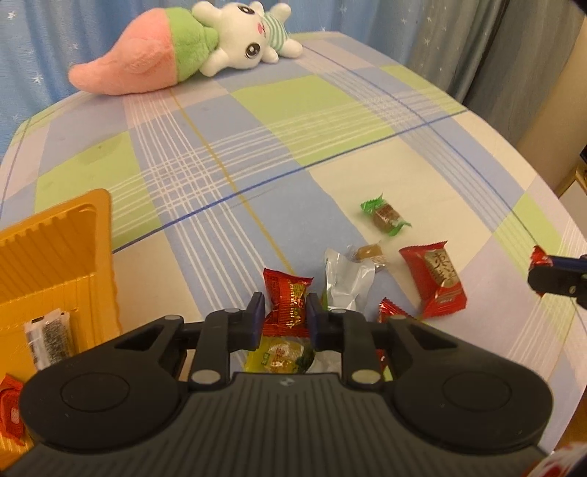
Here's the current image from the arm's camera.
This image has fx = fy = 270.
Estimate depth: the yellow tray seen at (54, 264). 16.6 centimeters.
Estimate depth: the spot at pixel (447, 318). 19.2 centimeters.
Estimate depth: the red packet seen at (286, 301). 17.3 centimeters.
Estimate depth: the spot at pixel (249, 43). 33.9 centimeters.
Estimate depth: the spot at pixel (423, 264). 19.0 centimeters.
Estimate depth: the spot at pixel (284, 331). 16.4 centimeters.
